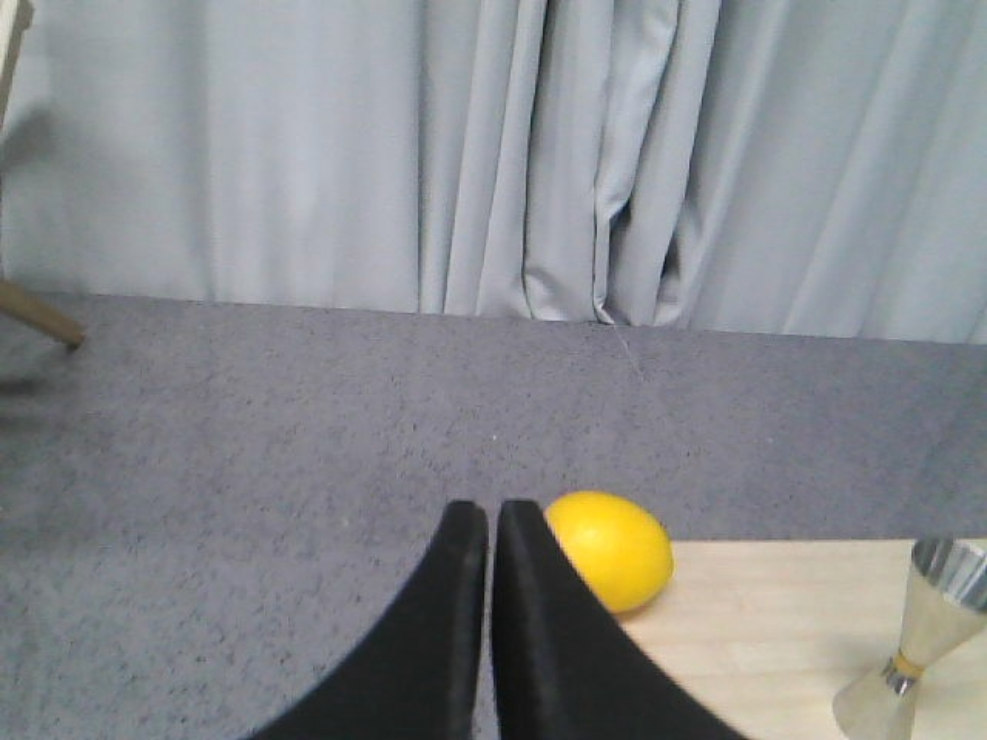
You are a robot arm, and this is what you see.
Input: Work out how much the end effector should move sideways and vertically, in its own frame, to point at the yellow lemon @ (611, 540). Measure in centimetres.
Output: right: 6.9 centimetres, down: 18.3 centimetres
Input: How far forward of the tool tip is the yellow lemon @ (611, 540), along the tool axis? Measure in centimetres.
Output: 26.1 centimetres
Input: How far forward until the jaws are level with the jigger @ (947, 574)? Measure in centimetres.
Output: 21.5 centimetres
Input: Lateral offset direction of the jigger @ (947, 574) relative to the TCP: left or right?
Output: right
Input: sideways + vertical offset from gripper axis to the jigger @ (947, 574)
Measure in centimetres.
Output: right: 22.8 centimetres, down: 17.1 centimetres
